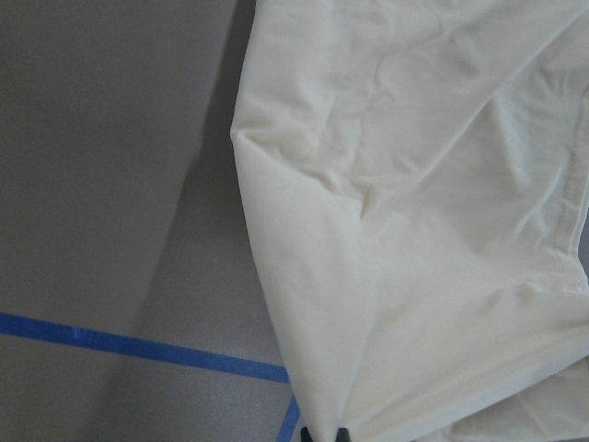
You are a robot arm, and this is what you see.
Question: Quick one: depth of the spot at [58, 293]? In cm, please. A rough figure will do.
Answer: 21

Question: What's the range from the camera to the spot at [353, 105]? In cm, please. A rough figure will do.
Answer: 24

Question: I need to know which is nearer the camera, the spot at [196, 157] or the spot at [518, 294].
Answer: spot at [196, 157]

